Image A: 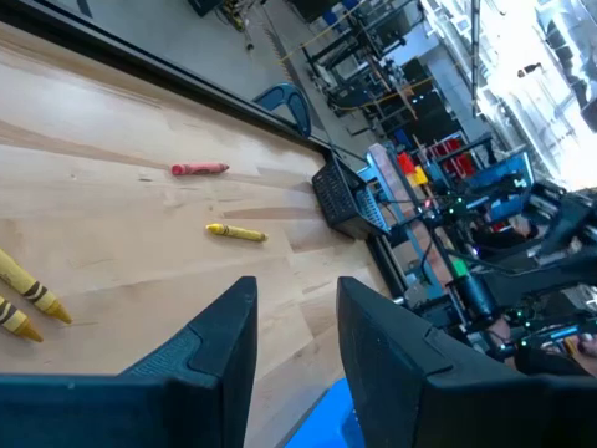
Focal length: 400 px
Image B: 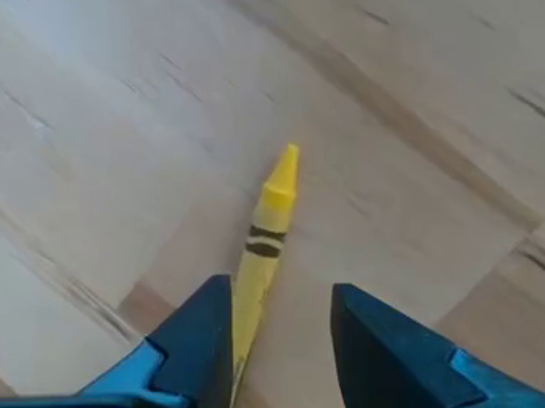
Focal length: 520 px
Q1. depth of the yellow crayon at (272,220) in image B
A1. 0.13 m.

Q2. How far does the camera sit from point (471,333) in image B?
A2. That's 0.13 m.

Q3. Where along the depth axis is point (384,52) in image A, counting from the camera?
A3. I'd say 4.77 m.

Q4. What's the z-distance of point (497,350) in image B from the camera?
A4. Maybe 0.13 m.

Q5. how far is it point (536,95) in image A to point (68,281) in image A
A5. About 4.92 m apart.

